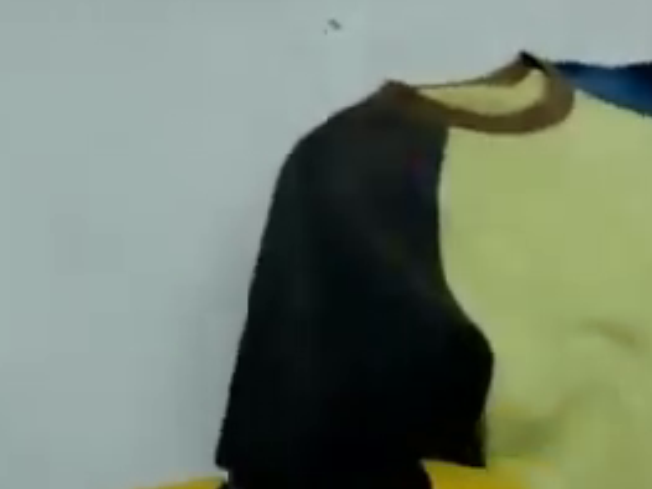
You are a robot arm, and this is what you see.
Tell me the depth offset from point <110, 269> to point <484, 13>. (in m) Tell me briefly.
Answer: About 0.229 metres further away.
Estimate how far from the lens point <511, 266> is. (in m) Answer in a sentence.
Answer: It's 0.189 metres away.
What's the depth of point <112, 63> in this frame? (in m) Tell me briefly.
Answer: Somewhere near 0.302 metres.
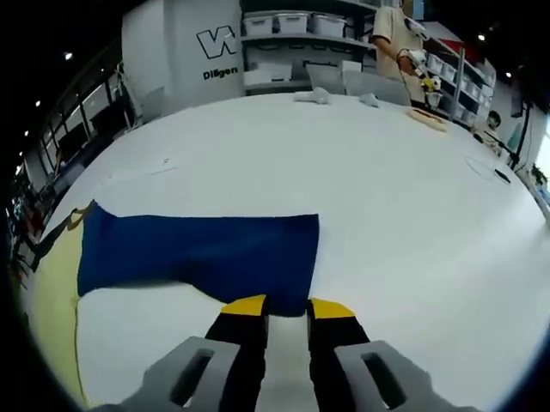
Tell me the depth offset from point <297, 291> to point <190, 89>. (in m) Tell me briefly.
Answer: About 1.607 metres further away.
Estimate how far from the lens point <394, 216> is. (in m) Answer in a sentence.
Answer: It's 0.173 metres away.
What's the depth of point <257, 257> in this frame? (in m) Tell me briefly.
Answer: Somewhere near 0.134 metres.
